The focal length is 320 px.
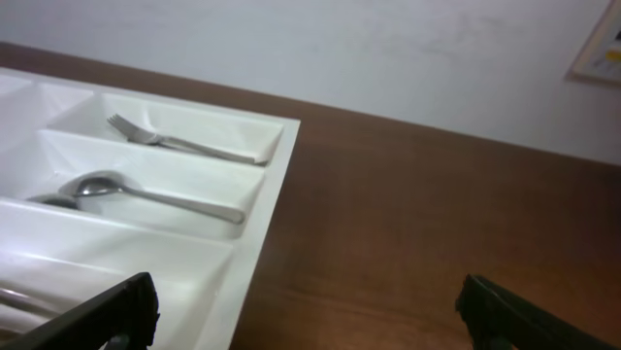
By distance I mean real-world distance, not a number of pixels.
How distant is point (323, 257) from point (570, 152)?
0.548 metres

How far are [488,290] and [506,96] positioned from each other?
56.9 cm

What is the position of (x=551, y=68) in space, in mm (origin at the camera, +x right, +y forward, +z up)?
(394, 503, 170)

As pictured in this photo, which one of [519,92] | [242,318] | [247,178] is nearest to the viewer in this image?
[242,318]

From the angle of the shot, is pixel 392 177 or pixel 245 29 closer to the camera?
pixel 392 177

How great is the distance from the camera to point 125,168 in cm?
33.9

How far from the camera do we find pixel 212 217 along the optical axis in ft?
1.060

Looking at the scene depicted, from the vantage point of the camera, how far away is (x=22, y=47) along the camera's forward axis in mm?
637

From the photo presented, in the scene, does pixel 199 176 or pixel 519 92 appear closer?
pixel 199 176

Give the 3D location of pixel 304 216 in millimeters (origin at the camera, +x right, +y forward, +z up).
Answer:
(-4, 345, -46)

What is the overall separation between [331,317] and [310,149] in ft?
0.837

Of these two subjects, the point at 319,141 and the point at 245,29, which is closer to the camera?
the point at 319,141

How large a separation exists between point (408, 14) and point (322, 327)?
472 mm

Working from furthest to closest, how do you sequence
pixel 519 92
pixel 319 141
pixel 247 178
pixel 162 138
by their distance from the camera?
1. pixel 519 92
2. pixel 319 141
3. pixel 162 138
4. pixel 247 178

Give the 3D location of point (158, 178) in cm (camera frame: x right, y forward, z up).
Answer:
(-16.1, 33.9, -0.5)

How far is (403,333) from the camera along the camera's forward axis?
25.1 centimetres

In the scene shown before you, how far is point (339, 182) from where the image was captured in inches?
15.85

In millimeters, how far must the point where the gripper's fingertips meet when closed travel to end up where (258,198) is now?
184

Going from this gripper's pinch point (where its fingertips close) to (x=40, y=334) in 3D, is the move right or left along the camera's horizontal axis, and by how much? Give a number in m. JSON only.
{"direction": "left", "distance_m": 0.050}

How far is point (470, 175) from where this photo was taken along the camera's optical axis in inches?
18.05

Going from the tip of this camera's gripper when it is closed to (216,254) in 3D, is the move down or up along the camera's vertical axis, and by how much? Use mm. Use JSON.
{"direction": "down", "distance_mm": 26}

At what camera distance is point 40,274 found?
0.251 metres

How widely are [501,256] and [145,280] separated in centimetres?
35.6

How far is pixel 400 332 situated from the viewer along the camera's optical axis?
25.0 cm

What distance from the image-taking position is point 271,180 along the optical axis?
29.7 cm

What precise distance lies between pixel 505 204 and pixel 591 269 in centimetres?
10.8

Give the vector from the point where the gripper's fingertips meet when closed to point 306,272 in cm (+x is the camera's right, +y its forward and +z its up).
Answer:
(-0.1, 19.2, -5.5)
